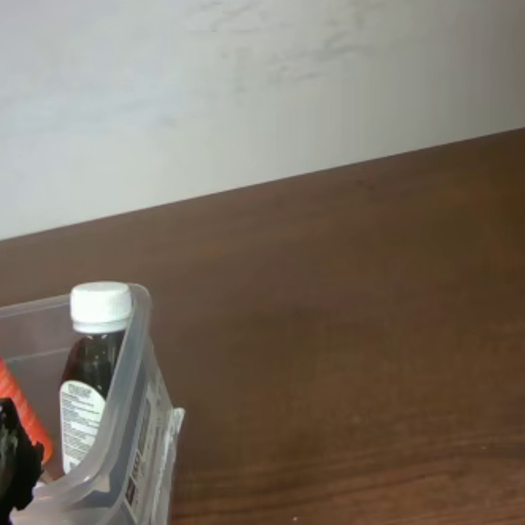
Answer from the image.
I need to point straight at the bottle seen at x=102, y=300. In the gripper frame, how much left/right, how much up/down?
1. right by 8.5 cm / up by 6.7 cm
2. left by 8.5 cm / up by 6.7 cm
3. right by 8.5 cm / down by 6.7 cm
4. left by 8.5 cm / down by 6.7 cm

4

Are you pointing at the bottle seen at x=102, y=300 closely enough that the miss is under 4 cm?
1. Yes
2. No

2

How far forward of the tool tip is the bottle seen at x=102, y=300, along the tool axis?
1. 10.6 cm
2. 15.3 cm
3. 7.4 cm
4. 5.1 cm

2

